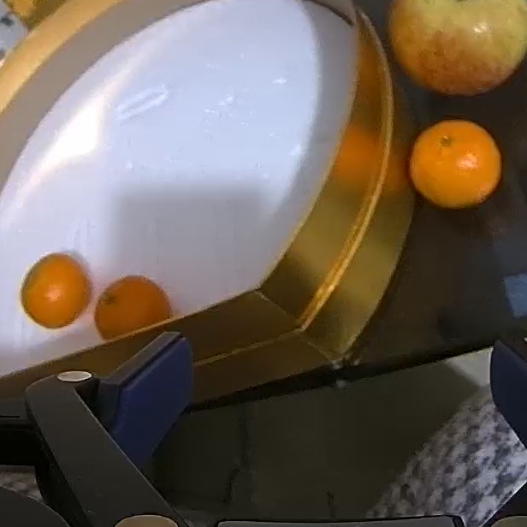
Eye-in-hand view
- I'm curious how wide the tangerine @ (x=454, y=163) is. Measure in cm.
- 4.8 cm
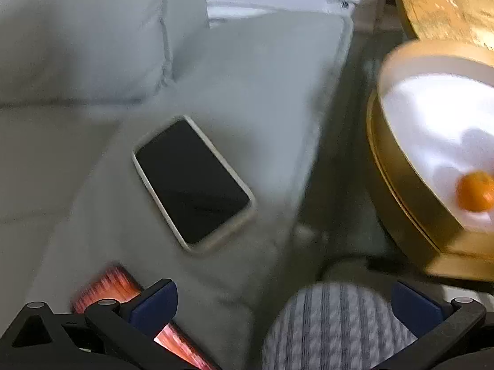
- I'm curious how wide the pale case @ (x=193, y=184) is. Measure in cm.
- 8.4 cm
